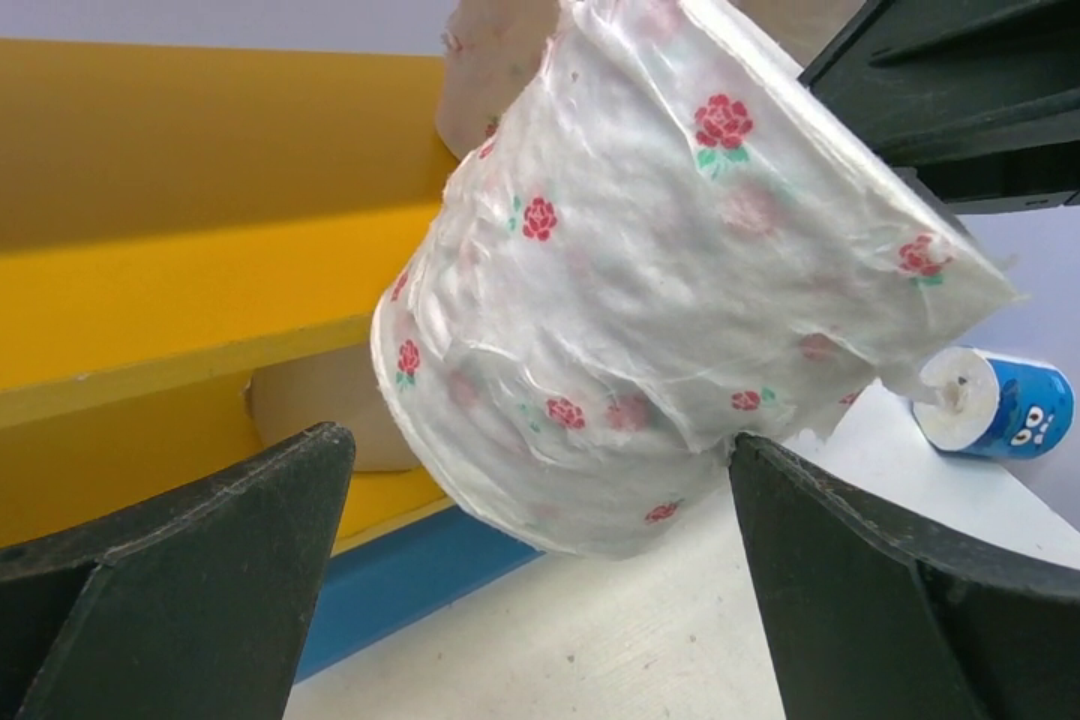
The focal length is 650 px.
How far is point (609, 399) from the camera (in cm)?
12.8
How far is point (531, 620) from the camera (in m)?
0.436
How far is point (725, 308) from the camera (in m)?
0.114
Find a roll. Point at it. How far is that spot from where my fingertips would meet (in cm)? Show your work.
Where the fingertips would meet: pixel (537, 441), depth ≈ 14.9 cm
Roll: pixel (1002, 411), depth ≈ 63.8 cm
Ahead = object depth − fingertip depth = 63.8 − 14.9 = 48.9 cm
Right of the fingertips ≈ 44.5 cm
Down from the fingertips ≈ 2.7 cm
Total distance = √(ahead² + right² + down²) = √(48.9² + 44.5² + 2.7²) = 66.2 cm
